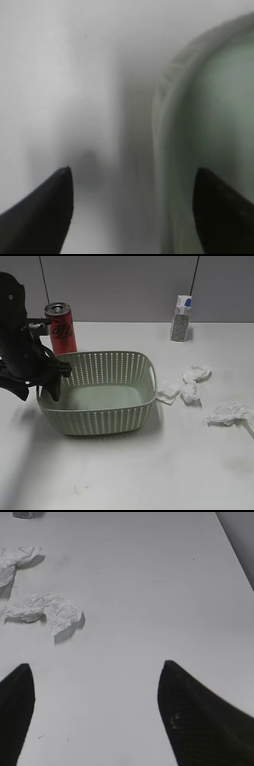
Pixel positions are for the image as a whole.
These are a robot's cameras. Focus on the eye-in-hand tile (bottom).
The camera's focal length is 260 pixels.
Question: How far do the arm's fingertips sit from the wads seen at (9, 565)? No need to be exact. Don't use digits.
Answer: thirty-nine centimetres

